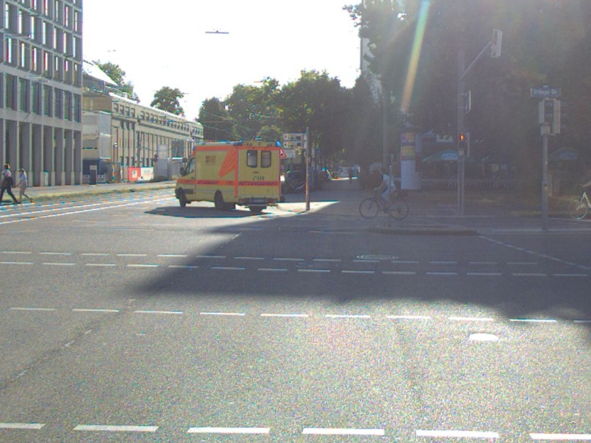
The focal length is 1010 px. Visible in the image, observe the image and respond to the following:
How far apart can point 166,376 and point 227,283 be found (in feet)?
21.0

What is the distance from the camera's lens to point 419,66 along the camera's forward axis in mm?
45613

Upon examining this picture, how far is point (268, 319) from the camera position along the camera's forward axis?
11.1m

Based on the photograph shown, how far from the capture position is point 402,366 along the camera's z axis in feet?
27.8

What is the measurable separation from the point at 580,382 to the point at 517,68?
3696cm

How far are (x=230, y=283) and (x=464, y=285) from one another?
332cm

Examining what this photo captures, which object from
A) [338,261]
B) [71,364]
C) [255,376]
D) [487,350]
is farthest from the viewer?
[338,261]

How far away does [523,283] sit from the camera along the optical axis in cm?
1480

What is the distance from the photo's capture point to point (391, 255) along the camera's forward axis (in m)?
19.2

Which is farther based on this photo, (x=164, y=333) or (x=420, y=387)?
(x=164, y=333)

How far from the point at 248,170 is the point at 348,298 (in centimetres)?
2853

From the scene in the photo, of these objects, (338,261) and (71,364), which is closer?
(71,364)

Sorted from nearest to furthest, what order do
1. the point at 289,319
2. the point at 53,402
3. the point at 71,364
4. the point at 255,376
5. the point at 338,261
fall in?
the point at 53,402 < the point at 255,376 < the point at 71,364 < the point at 289,319 < the point at 338,261

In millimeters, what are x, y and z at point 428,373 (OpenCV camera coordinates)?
(1060, 1154, 8069)

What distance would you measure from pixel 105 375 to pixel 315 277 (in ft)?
25.4

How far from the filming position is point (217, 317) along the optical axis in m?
11.2

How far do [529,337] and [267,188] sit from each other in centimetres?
3195

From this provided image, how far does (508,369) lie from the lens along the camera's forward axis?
8.39 m

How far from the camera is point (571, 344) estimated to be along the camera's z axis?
9.56 m

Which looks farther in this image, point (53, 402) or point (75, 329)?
point (75, 329)

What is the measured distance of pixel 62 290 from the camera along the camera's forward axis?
43.7ft

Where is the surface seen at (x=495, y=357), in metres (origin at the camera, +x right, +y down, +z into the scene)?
(1.76, 1.15, 8.87)

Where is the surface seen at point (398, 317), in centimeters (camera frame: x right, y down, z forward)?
(115, 102, 1128)
